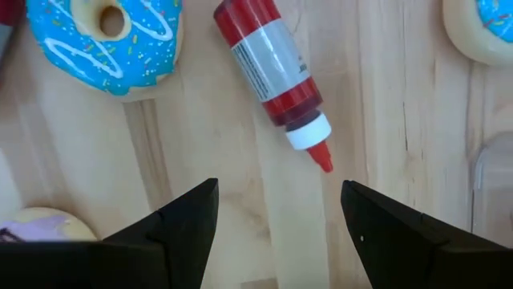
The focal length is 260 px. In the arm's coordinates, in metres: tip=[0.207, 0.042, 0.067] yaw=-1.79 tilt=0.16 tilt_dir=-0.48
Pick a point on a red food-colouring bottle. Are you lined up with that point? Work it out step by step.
Red food-colouring bottle: at (255, 32)
Spot straight below the gripper: (267, 150)
Offset right in the image ≈ -0.010 m
Offset up in the image ≈ 0.073 m
Image right, in the arm's axes = (cos(yaw), sin(yaw)) = (cos(-1.79), sin(-1.79)) = (-0.217, -0.976)
Image up, in the arm's axes = (-sin(yaw), cos(yaw)) = (0.976, -0.217)
Move = offset right × image right + offset up × image up = -0.010 × (-0.217, -0.976) + 0.073 × (0.976, -0.217) = (0.073, -0.006) m
New position = tip + move = (0.207, 0.042) + (0.073, -0.006) = (0.280, 0.036) m
Length of the move = √(0.073² + (-0.006)²) = 0.073 m
Lined up (within 0.02 m)? 0.073 ≥ 0.02, so no
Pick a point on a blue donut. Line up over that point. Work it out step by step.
Blue donut: at (118, 64)
Spot straight below the gripper: (267, 150)
Offset right in the image ≈ -0.087 m
Offset up in the image ≈ 0.056 m
Image right, in the arm's axes = (cos(yaw), sin(yaw)) = (cos(-1.79), sin(-1.79)) = (-0.217, -0.976)
Image up, in the arm's axes = (-sin(yaw), cos(yaw)) = (0.976, -0.217)
Move = offset right × image right + offset up × image up = -0.087 × (-0.217, -0.976) + 0.056 × (0.976, -0.217) = (0.074, 0.073) m
New position = tip + move = (0.207, 0.042) + (0.074, 0.073) = (0.281, 0.115) m
Length of the move = √(0.074² + 0.073²) = 0.104 m
Lined up before moving (within 0.02 m)? 0.104 ≥ 0.02, so no
